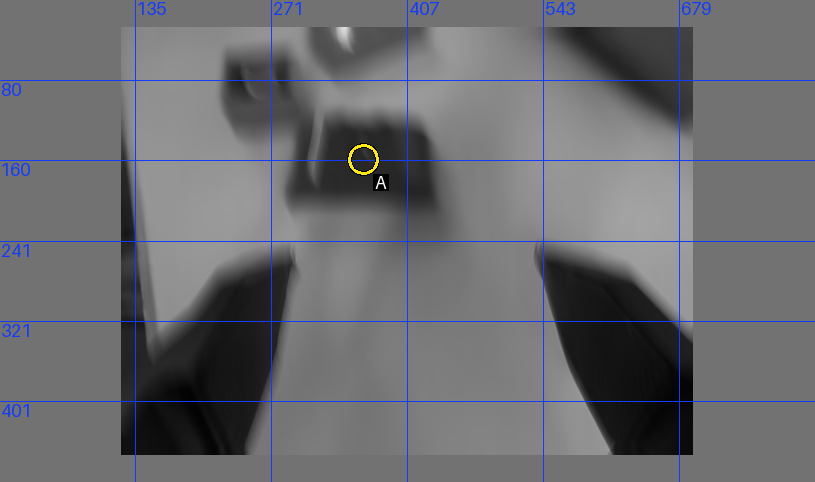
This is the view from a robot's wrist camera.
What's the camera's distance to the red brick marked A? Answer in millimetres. About 136 millimetres.
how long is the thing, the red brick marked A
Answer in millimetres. About 56 millimetres.
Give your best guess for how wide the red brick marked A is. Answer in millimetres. About 34 millimetres.
